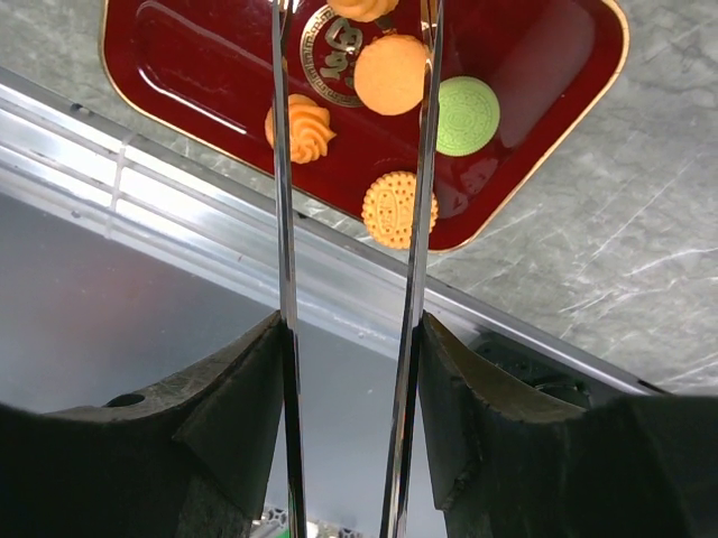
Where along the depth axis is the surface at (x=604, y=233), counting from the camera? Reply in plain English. Looking through the camera, the surface at (x=604, y=233) is about 302 millimeters away.
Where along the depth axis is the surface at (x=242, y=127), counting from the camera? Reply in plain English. Looking through the camera, the surface at (x=242, y=127) is about 270 millimeters away.
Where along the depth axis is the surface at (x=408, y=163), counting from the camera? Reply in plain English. Looking through the camera, the surface at (x=408, y=163) is about 275 millimeters away.
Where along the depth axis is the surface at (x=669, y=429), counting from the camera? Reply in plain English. Looking through the camera, the surface at (x=669, y=429) is about 32 millimeters away.
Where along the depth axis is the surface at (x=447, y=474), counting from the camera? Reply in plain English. Looking through the camera, the surface at (x=447, y=474) is about 88 millimeters away.
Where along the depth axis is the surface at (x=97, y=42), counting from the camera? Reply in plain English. Looking through the camera, the surface at (x=97, y=42) is about 248 millimeters away.
